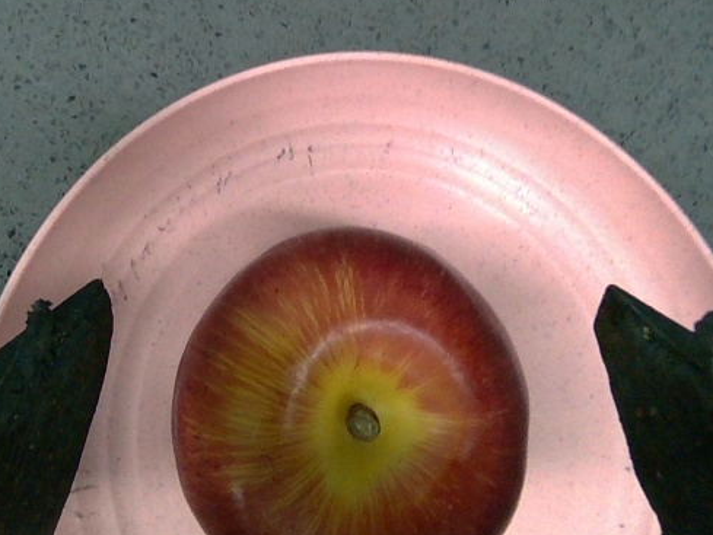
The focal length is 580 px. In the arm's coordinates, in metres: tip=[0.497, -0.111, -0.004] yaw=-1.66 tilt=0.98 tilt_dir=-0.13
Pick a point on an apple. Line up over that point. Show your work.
Apple: at (349, 394)
Going straight down, the gripper lands at: (344, 318)
Error right in the picture: about 0.001 m
Error up in the picture: about -0.014 m
Picture right, in the arm's axes = (cos(yaw), sin(yaw)) = (cos(-1.66), sin(-1.66)) = (-0.089, -0.996)
Picture up, in the arm's axes = (-sin(yaw), cos(yaw)) = (0.996, -0.089)
Move = error right * picture right + error up * picture up = 0.001 * (-0.089, -0.996) + (-0.014) * (0.996, -0.089) = (-0.014, 0.000) m
New position = tip + move = (0.497, -0.111) + (-0.014, 0.000) = (0.483, -0.111) m
Distance to move = sqrt((-0.014)^2 + 0.000^2) = 0.014 m
Already lined up (within 0.02 m)? 0.014 < 0.02, so yes
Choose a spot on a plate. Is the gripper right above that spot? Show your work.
Plate: at (439, 153)
Going straight down, the gripper lands at: (344, 318)
Error right in the picture: about 0.045 m
Error up in the picture: about 0.072 m
Picture right, in the arm's axes = (cos(yaw), sin(yaw)) = (cos(-1.66), sin(-1.66)) = (-0.089, -0.996)
Picture up, in the arm's axes = (-sin(yaw), cos(yaw)) = (0.996, -0.089)
Move = error right * picture right + error up * picture up = 0.045 * (-0.089, -0.996) + 0.072 * (0.996, -0.089) = (0.068, -0.051) m
New position = tip + move = (0.497, -0.111) + (0.068, -0.051) = (0.565, -0.162) m
Distance to move = sqrt(0.068^2 + (-0.051)^2) = 0.085 m
Lined up (within 0.02 m)? 0.085 >= 0.02, so no
